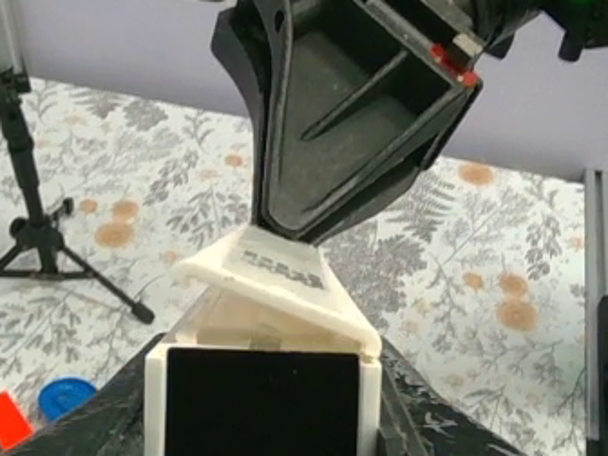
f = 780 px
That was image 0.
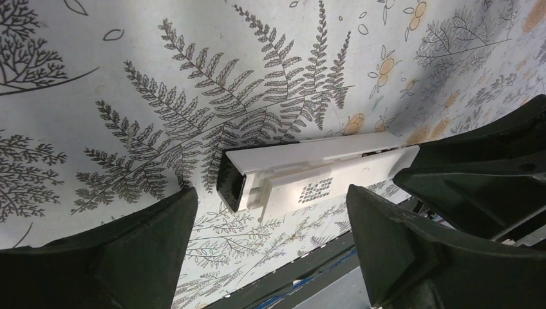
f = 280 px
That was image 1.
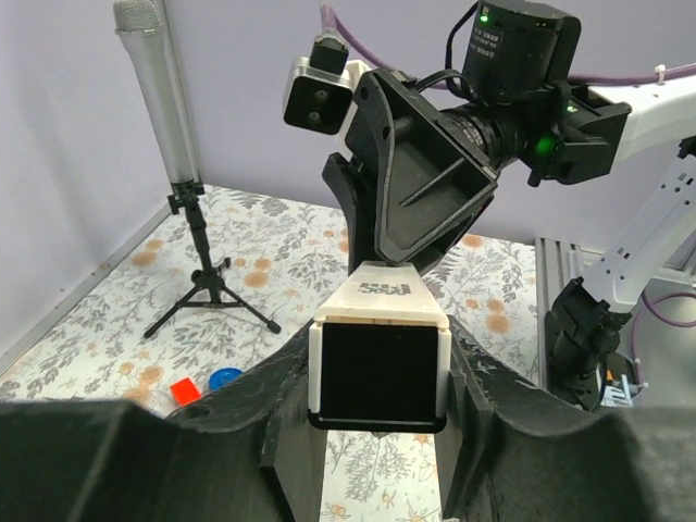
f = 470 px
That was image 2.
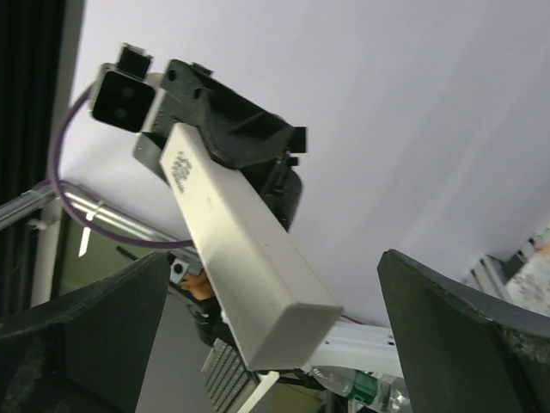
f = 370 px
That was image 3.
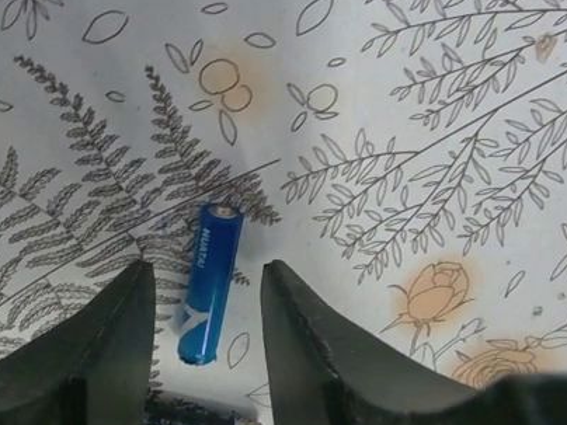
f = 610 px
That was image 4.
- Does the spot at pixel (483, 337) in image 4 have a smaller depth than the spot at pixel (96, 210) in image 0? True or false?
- true
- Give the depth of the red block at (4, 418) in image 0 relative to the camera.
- approx. 58.8 centimetres
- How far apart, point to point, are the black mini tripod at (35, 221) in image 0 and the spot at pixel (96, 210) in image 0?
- approx. 13.6 centimetres
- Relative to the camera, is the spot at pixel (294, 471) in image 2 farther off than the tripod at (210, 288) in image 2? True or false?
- false
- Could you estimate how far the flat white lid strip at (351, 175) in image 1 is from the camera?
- approx. 17.9 centimetres
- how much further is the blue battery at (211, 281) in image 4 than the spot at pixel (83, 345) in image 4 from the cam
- approx. 5.9 centimetres
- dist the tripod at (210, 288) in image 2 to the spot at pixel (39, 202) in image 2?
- approx. 26.2 centimetres
